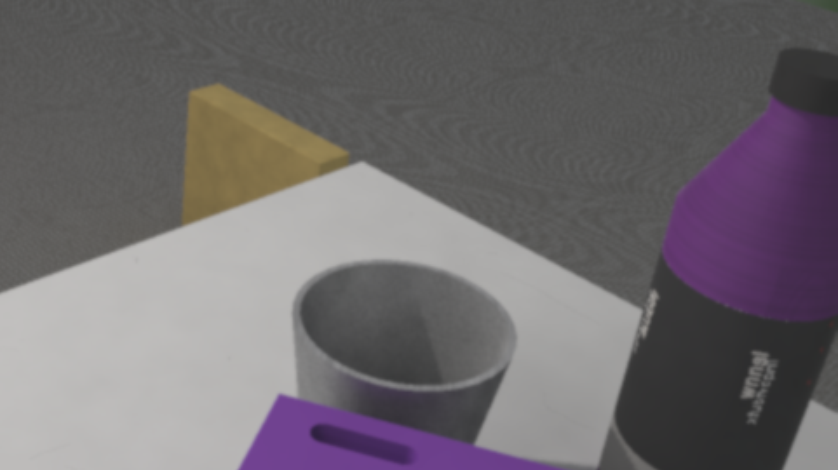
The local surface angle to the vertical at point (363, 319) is 9°.
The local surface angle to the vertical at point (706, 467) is 0°.
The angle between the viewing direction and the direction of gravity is 61°.
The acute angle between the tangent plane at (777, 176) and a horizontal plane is 62°.
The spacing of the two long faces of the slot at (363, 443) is 1.0 cm.
